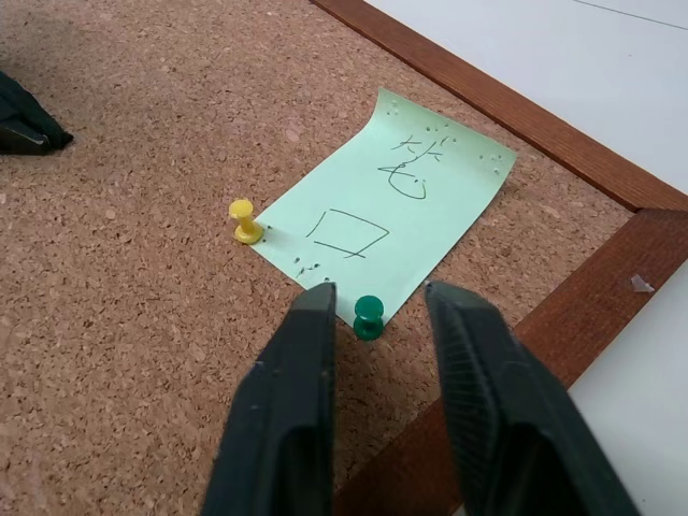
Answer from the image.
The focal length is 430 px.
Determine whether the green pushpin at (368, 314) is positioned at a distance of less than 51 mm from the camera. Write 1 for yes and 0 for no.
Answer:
0
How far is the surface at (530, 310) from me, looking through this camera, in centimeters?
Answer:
11.3 cm
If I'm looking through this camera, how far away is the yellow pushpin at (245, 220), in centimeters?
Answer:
11.5 cm
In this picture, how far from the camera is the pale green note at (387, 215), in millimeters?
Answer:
129 mm
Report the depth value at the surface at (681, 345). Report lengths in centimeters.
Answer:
11.2 cm
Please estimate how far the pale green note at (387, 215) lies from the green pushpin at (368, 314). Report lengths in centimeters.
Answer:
3.9 cm
